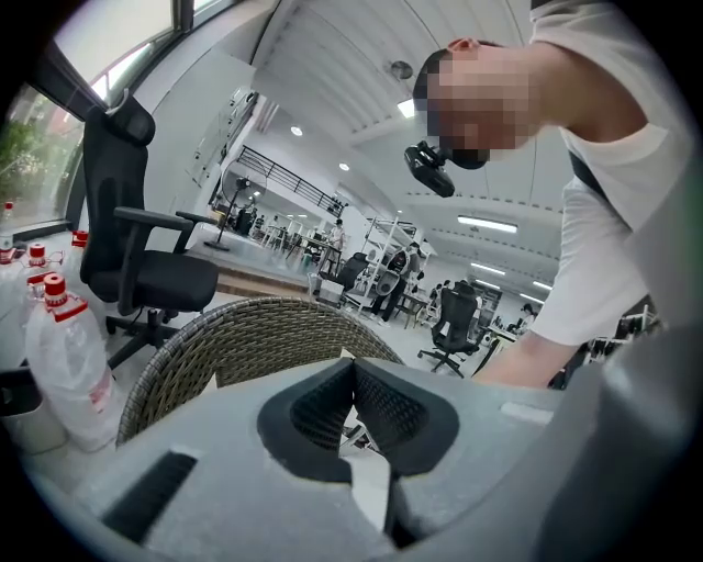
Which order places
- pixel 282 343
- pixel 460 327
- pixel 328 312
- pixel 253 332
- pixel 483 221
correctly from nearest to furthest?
pixel 253 332
pixel 282 343
pixel 328 312
pixel 460 327
pixel 483 221

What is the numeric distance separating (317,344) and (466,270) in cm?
561.7

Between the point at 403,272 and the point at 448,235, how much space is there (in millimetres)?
2817

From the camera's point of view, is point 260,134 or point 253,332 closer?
point 253,332

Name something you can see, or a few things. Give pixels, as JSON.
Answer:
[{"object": "office chair", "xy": [143, 253]}]

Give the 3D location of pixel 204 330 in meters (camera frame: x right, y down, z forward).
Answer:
(-0.184, 0.069, 0.161)

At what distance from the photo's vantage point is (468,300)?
61.65 inches

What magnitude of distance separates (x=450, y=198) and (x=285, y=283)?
140.14 inches

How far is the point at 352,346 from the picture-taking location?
15.89 inches

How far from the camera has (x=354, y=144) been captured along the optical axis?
2.372m

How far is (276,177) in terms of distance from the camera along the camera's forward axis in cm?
622.1

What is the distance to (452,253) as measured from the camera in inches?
189.19

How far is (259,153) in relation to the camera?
18.066 feet

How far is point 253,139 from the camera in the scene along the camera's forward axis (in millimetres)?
5088

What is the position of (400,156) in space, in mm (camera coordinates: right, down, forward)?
(853, -2131, 2515)

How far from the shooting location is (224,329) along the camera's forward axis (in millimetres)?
192

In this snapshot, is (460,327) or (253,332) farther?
(460,327)

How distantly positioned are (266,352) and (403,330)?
125.73 inches
